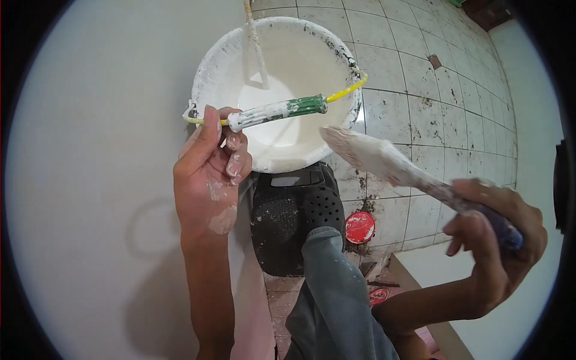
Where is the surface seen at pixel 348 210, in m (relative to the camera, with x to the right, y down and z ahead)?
(0.331, 0.125, 0.966)

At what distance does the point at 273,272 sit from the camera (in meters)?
0.54

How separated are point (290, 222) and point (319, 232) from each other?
0.11m

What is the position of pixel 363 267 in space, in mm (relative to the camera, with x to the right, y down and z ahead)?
(491, 525, 1048)

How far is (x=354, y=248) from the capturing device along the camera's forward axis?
0.99 m

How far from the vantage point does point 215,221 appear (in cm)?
15.5

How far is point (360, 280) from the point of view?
26.7 cm

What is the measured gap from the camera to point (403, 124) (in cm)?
87.2

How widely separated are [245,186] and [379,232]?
817 mm

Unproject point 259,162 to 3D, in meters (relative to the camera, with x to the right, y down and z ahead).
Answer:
(-0.045, -0.038, 0.282)

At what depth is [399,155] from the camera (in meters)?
0.11

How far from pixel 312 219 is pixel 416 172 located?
362mm

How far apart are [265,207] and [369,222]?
2.327ft

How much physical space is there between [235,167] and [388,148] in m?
0.13

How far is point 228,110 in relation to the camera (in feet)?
0.46

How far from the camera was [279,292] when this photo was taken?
111.2 centimetres

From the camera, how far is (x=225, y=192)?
178 millimetres

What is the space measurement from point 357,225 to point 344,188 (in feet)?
0.75
